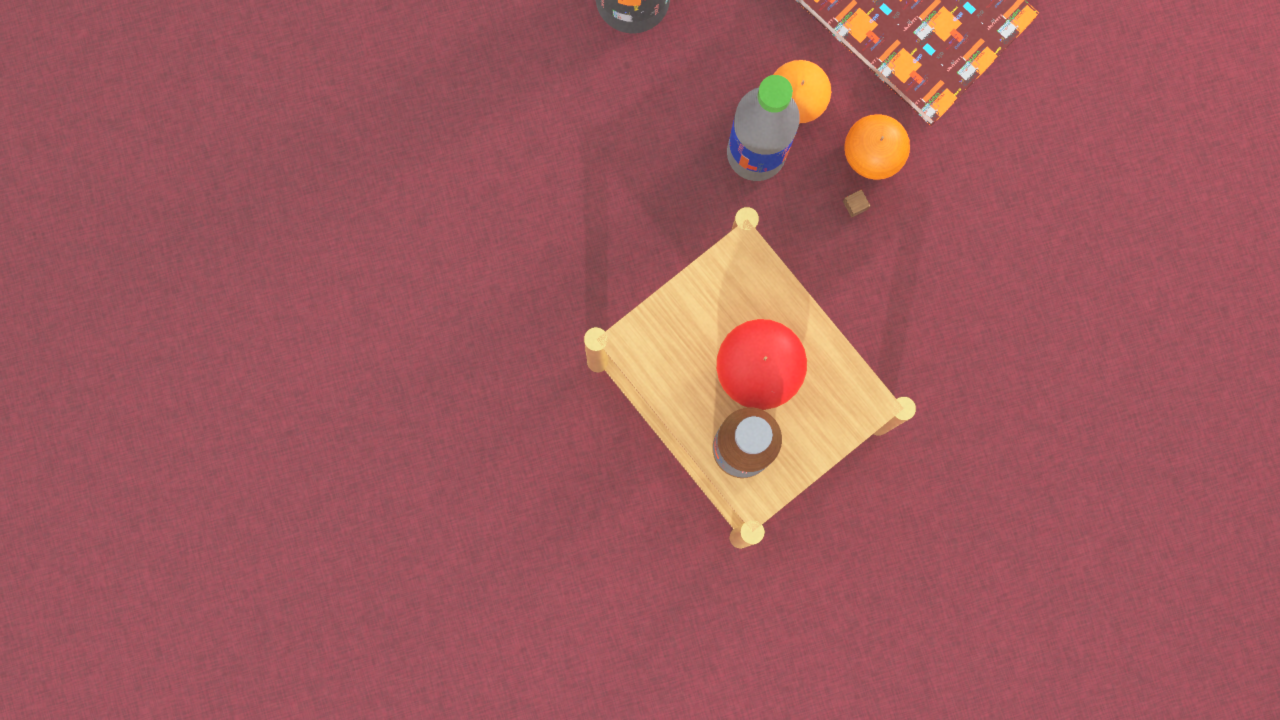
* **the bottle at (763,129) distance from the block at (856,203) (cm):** 18
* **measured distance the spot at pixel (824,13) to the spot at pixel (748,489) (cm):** 52
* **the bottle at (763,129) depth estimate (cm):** 173
